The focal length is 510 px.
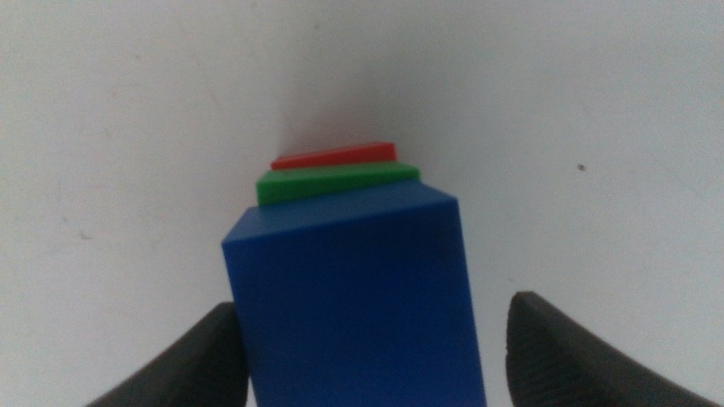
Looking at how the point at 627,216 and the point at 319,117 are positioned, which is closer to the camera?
the point at 319,117

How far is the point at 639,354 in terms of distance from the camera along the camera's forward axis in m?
0.27

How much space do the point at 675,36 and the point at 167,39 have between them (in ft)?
0.79

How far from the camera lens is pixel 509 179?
25.3 centimetres

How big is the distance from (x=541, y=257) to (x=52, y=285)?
237 mm

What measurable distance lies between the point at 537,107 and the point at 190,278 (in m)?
0.19

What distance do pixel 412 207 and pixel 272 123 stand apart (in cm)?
13.9

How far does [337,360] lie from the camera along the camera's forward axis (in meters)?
0.12

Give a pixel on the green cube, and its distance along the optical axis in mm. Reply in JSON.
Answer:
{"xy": [337, 180], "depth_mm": 178}

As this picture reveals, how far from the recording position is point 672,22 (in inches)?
9.79

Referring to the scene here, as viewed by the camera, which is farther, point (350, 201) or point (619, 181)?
point (619, 181)

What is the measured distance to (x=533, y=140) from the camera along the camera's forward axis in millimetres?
251

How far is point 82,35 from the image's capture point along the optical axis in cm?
22.7

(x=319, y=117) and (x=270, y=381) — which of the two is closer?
(x=270, y=381)

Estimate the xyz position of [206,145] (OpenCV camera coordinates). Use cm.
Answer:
(-7.5, -2.8, 23.8)

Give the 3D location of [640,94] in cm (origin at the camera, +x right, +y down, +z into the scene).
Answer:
(13.4, -5.5, 25.2)

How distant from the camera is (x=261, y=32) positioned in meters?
0.23

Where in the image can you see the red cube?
[335, 155]

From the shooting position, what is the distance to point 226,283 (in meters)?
0.25
